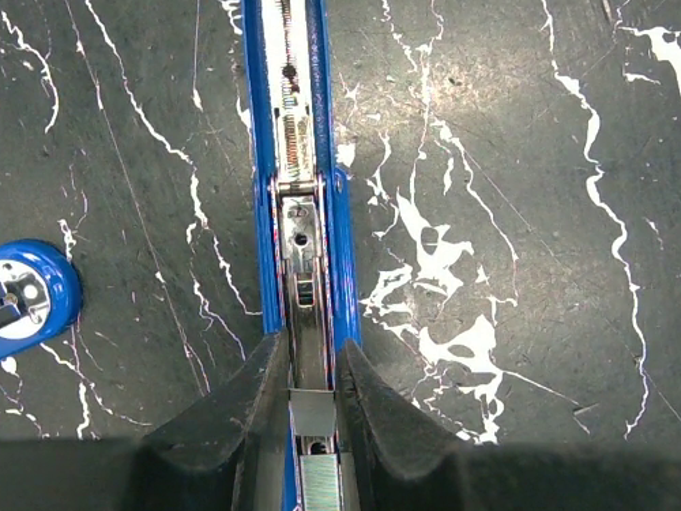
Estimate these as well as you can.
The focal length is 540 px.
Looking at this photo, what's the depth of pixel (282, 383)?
Approx. 11.0 cm

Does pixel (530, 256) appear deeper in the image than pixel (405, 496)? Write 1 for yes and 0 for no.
1

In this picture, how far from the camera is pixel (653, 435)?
Approx. 20.2 cm

